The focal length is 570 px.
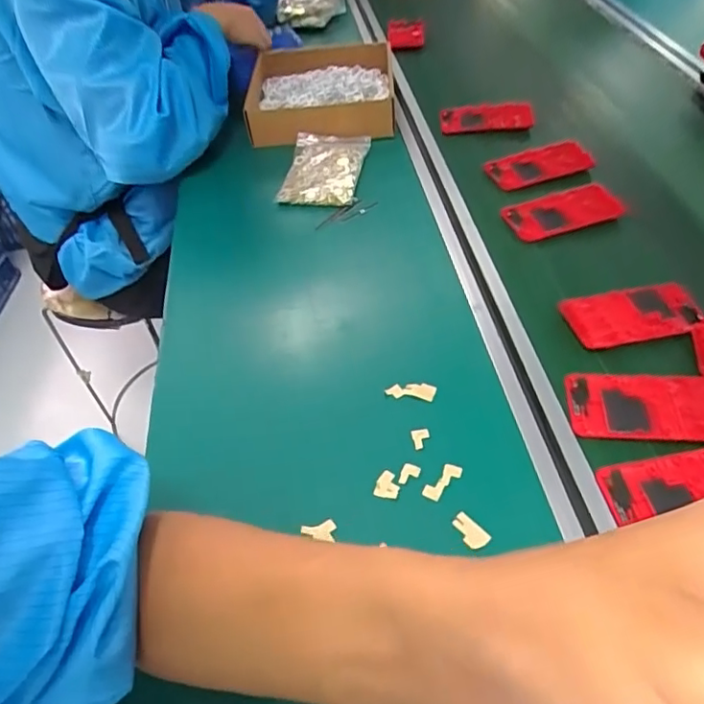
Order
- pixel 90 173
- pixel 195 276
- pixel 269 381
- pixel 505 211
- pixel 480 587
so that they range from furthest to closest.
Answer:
1. pixel 269 381
2. pixel 195 276
3. pixel 90 173
4. pixel 505 211
5. pixel 480 587

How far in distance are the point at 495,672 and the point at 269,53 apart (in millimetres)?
916

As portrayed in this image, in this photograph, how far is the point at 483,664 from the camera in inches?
6.11

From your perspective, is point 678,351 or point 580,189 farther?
point 580,189

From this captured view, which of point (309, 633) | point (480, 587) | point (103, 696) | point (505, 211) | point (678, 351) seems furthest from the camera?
point (505, 211)

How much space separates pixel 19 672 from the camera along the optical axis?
0.252 meters

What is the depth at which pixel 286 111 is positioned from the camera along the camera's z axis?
774 millimetres

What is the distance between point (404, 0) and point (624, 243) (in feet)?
3.499

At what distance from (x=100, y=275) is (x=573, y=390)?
71.8 cm

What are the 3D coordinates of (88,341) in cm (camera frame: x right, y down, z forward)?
(-72.7, -2.8, 157.6)

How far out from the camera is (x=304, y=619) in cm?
22.1

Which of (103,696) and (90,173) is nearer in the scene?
(103,696)

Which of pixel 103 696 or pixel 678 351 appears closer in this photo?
pixel 103 696

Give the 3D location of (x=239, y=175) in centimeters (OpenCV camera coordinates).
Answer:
(-15.7, -24.7, 79.7)

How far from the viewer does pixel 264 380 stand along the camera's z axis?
1.085 metres

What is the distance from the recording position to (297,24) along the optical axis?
3.726 feet

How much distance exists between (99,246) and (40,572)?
0.683m

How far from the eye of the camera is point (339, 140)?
758mm

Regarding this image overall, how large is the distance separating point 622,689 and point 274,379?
38.13 inches

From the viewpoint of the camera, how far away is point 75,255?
2.877 ft

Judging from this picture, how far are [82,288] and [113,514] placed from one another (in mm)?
730

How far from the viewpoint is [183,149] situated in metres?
0.765

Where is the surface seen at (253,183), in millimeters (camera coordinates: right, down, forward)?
(-139, -238, 809)
